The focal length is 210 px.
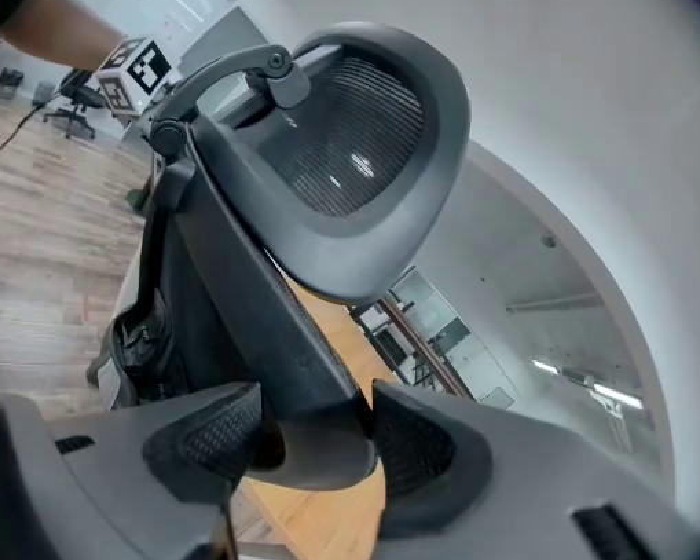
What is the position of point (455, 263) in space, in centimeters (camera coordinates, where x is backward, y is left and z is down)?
(-605.1, -319.2, -48.7)

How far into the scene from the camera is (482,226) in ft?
14.413

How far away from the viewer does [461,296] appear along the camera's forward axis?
21.955 feet

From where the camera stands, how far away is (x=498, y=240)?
421.4 cm

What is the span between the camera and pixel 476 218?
14.348ft

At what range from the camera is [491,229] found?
4.183 metres

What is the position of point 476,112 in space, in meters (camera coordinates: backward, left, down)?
(-1.289, -1.049, -1.307)

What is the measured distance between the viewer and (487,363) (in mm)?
5724

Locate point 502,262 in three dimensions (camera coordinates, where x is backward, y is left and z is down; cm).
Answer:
(-452.5, -366.3, -41.6)

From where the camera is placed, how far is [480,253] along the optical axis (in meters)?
5.027

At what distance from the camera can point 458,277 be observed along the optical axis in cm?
631.2

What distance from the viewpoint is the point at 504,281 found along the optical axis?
15.879ft
